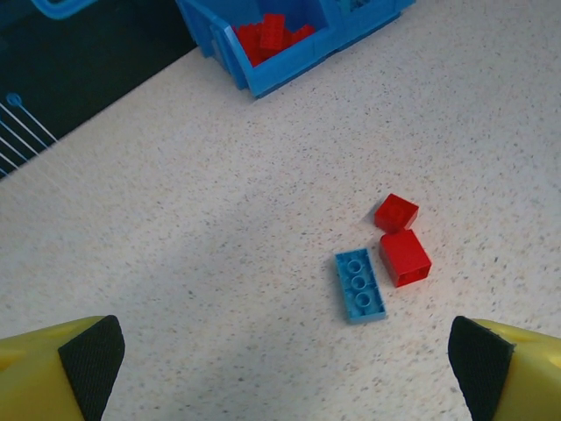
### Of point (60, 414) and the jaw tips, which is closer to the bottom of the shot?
point (60, 414)

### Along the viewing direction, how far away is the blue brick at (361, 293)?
0.300 m

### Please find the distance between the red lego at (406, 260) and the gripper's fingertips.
0.234 m

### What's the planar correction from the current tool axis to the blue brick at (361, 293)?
0.067 m to the right, then 0.129 m down

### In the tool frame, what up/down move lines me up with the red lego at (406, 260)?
0.103 m down

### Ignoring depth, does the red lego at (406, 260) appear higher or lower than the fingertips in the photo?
higher

